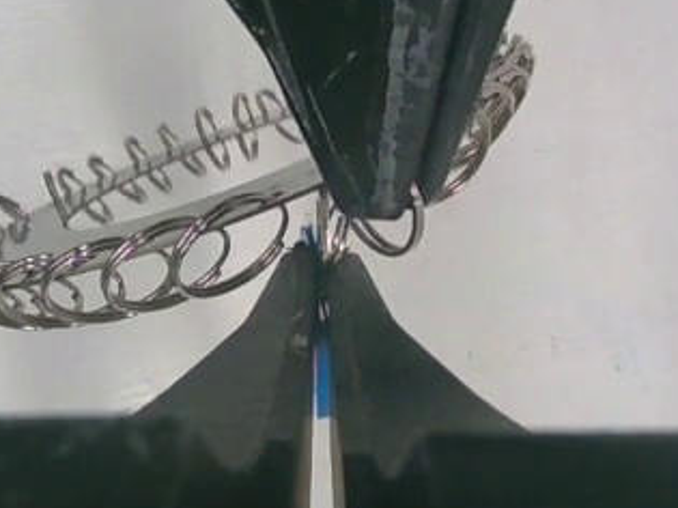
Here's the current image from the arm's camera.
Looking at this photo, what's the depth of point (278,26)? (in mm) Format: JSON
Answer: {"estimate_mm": 112}
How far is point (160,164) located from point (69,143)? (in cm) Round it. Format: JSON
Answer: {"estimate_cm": 4}
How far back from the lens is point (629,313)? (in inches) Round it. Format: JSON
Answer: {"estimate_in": 17}
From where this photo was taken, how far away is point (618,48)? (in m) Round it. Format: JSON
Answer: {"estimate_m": 0.42}
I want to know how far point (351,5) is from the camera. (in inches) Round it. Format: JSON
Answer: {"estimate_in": 4}
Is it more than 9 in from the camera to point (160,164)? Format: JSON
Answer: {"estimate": true}
